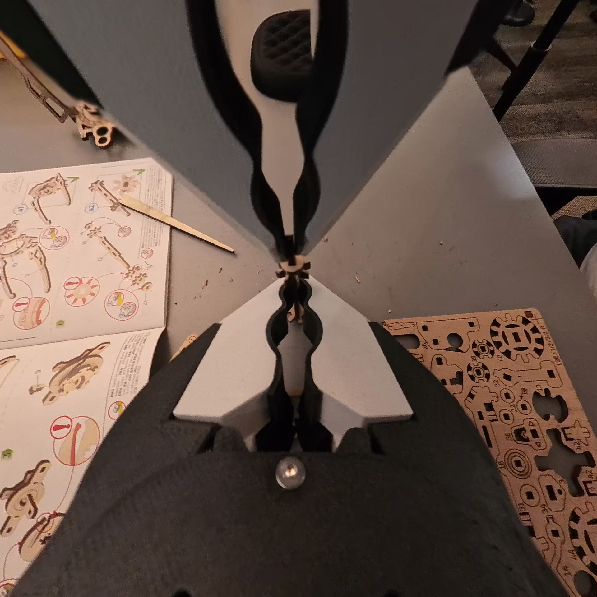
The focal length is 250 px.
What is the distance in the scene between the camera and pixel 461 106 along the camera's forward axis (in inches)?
9.41

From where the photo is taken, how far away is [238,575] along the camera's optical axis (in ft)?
0.13

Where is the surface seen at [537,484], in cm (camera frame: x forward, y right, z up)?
(12.8, 12.2, -9.5)

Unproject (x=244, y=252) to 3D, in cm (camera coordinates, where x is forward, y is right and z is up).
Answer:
(18.2, -3.9, 3.3)

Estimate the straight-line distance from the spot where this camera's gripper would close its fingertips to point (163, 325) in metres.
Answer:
0.09

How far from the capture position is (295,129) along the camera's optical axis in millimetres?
228

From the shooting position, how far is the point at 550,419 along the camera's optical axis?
5.43 inches

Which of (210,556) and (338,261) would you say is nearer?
(210,556)

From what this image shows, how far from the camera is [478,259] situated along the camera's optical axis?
17.9 centimetres

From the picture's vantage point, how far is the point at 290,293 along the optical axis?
0.410 ft

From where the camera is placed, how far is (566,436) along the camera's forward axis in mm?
135

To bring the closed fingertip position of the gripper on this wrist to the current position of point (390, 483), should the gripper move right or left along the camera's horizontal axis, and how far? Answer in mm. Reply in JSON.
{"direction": "right", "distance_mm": 18}

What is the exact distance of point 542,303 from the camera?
16.6 cm

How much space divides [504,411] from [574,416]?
0.122ft

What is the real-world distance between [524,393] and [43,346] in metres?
0.29

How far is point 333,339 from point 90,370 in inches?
5.51

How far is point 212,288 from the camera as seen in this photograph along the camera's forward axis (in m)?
0.17

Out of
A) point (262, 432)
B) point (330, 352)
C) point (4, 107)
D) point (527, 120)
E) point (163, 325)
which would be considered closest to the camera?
point (330, 352)

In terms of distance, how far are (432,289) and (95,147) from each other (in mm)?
303

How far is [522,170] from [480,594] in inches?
10.95

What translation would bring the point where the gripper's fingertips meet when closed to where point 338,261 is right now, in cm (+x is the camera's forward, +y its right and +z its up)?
(2.7, 2.9, 1.2)

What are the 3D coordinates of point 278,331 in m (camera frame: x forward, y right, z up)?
(0.104, -0.008, -0.014)

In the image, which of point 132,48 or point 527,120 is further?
point 527,120

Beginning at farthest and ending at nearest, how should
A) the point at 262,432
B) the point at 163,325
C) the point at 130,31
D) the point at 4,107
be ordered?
1. the point at 4,107
2. the point at 163,325
3. the point at 262,432
4. the point at 130,31

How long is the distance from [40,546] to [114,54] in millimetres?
191

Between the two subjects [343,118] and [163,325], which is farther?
[163,325]

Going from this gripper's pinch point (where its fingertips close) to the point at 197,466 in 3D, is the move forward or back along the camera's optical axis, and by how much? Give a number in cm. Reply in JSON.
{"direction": "back", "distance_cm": 10.1}
